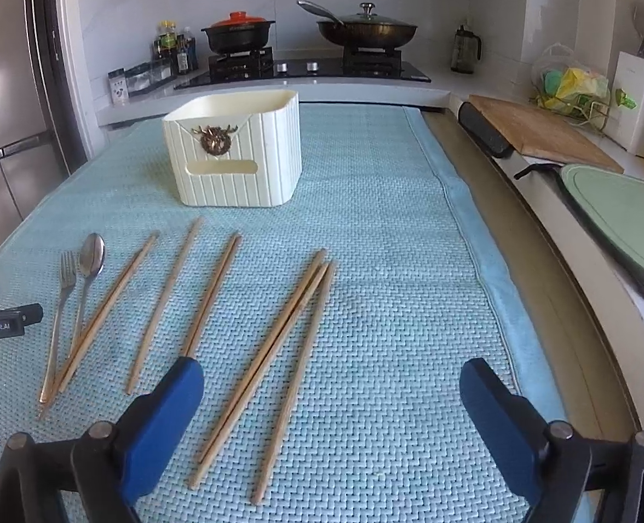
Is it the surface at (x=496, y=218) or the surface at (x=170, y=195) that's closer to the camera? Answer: The surface at (x=496, y=218)
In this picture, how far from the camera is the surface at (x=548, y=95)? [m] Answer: Approx. 0.642 metres
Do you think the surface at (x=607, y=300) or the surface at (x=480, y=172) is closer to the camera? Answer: The surface at (x=607, y=300)
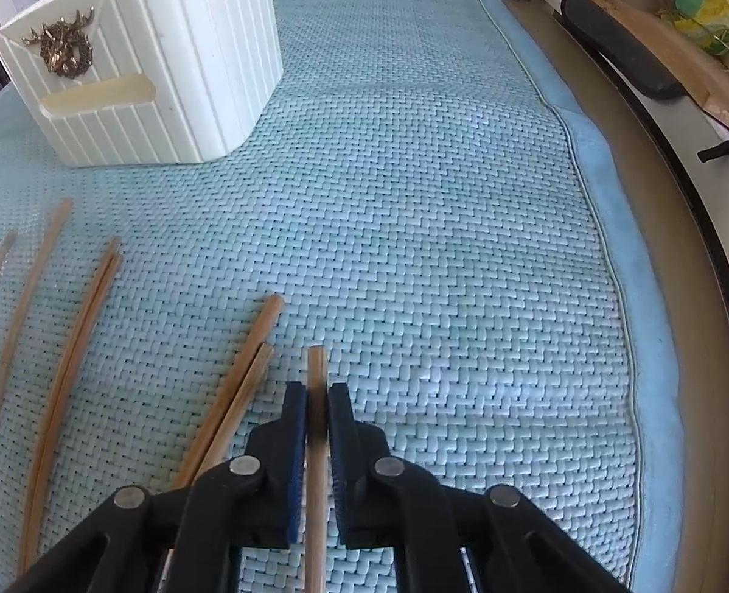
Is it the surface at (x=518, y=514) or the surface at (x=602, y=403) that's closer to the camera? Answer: The surface at (x=518, y=514)
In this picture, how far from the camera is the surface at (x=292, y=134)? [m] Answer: Approx. 0.208 metres
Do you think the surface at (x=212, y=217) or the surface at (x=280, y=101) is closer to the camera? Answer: The surface at (x=212, y=217)
